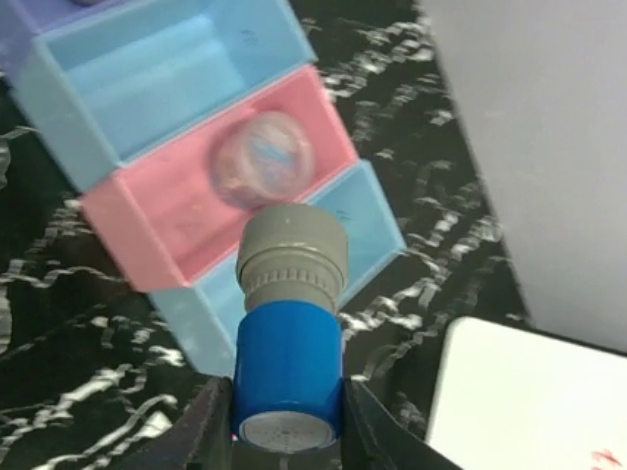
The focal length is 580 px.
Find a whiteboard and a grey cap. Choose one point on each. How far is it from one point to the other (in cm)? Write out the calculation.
Whiteboard: pixel (535, 413), depth ~ 52.1 cm
Grey cap: pixel (294, 244), depth ~ 15.4 cm
Gap across the image ~ 24.3 cm
Depth gap = 52.1 - 15.4 = 36.7 cm
Straight-line distance = sqrt(gap across the image**2 + depth gap**2) = sqrt(24.3**2 + 36.7**2) = 44.0 cm
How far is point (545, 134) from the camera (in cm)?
56.0
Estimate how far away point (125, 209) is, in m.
0.32
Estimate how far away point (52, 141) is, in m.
0.35
